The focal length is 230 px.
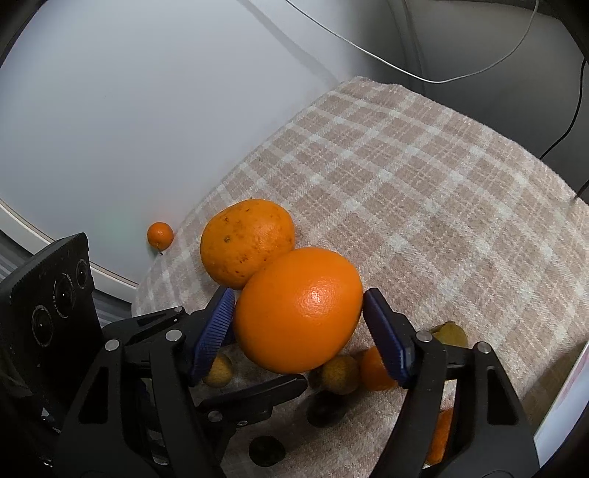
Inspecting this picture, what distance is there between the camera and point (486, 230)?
11.3cm

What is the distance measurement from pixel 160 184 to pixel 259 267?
0.666ft

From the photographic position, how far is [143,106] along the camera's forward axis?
6.98 inches

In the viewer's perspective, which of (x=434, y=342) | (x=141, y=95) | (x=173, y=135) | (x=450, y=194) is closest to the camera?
(x=434, y=342)

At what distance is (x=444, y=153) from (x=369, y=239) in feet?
0.339

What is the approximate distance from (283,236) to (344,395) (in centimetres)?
10.7

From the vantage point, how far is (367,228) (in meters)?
0.157

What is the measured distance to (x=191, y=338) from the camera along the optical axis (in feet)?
0.225

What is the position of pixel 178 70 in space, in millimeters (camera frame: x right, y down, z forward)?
(-128, -175, 173)

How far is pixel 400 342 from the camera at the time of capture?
0.219 ft

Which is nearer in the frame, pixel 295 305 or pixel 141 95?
pixel 295 305

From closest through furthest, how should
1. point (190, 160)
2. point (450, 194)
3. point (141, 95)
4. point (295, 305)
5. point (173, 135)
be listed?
1. point (295, 305)
2. point (450, 194)
3. point (141, 95)
4. point (173, 135)
5. point (190, 160)

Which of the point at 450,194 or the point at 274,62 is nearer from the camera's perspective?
the point at 450,194

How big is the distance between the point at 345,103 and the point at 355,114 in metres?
0.032

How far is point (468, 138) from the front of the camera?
147 mm

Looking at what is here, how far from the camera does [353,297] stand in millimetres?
101

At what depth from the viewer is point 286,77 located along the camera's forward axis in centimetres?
24.0

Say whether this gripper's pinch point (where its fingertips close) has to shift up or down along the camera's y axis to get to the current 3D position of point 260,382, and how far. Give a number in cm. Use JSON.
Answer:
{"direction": "down", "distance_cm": 6.7}

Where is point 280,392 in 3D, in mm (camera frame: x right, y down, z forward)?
(-8, 78, 91)

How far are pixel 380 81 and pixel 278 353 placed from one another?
0.404 m

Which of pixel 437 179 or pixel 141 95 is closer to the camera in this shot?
pixel 437 179

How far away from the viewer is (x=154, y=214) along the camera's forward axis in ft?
0.861

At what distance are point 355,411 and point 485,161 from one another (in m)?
0.206

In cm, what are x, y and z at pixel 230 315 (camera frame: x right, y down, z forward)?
(-3.2, 4.0, 10.1)

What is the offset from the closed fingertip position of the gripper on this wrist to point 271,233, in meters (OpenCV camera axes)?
(-0.017, -0.036, 0.011)

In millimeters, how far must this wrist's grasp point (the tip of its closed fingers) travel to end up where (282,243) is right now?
34

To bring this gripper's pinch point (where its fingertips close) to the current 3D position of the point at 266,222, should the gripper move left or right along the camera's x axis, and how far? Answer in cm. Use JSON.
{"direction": "left", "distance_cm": 2.0}
